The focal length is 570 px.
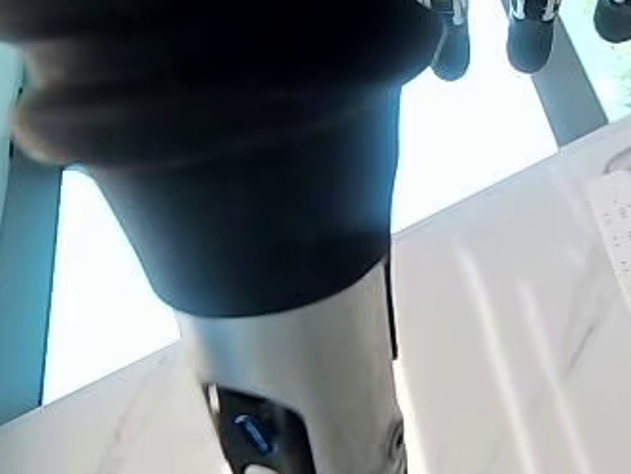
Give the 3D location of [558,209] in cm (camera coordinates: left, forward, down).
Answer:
(-32.4, 72.7, -3.5)

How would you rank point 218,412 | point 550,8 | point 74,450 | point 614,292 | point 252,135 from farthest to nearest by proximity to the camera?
1. point 74,450
2. point 614,292
3. point 550,8
4. point 218,412
5. point 252,135

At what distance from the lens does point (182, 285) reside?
0.208ft

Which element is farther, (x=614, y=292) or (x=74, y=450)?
(x=74, y=450)

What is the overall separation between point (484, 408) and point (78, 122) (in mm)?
727

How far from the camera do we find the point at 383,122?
0.06 meters

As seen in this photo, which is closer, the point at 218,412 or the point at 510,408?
the point at 218,412

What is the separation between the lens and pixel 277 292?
0.205 feet

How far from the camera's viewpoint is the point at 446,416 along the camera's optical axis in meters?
0.73

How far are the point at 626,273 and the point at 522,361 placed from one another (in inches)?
6.73

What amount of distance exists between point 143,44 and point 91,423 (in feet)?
3.39

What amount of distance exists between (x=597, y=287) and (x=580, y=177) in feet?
0.49

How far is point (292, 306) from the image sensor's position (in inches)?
2.50

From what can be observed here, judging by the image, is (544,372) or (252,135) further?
(544,372)

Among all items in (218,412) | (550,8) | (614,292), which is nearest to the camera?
(218,412)

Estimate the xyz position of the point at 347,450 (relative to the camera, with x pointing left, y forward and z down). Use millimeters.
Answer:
(-4, 71, 25)

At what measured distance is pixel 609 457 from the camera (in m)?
0.63

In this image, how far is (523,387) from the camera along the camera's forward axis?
690 millimetres

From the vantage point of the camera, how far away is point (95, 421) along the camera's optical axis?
3.206ft

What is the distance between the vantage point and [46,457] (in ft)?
3.29

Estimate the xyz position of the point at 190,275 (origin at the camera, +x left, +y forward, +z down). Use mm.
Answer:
(13, 62, 4)

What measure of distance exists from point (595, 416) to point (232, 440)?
2.264 ft

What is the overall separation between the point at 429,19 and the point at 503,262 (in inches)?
28.66
